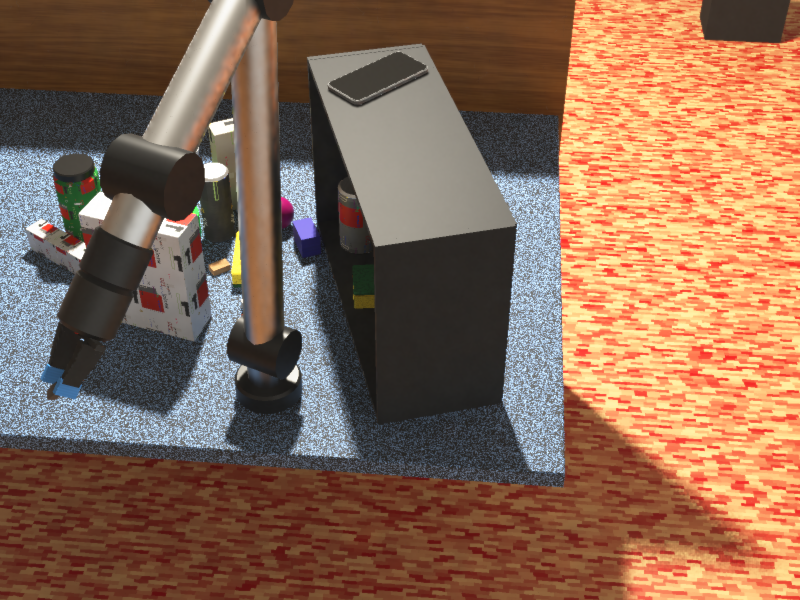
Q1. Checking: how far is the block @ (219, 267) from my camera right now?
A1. around 6.4 ft

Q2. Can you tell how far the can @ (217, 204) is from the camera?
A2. around 6.4 ft

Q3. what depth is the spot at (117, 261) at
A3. around 4.0 ft

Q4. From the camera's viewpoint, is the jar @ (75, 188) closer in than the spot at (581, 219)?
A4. yep

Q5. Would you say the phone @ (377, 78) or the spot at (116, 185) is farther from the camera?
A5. the phone @ (377, 78)

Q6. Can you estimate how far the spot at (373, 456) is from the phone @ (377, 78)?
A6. around 1.9 ft

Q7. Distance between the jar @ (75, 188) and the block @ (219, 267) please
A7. around 0.9 ft

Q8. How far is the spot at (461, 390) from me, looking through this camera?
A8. around 5.5 ft

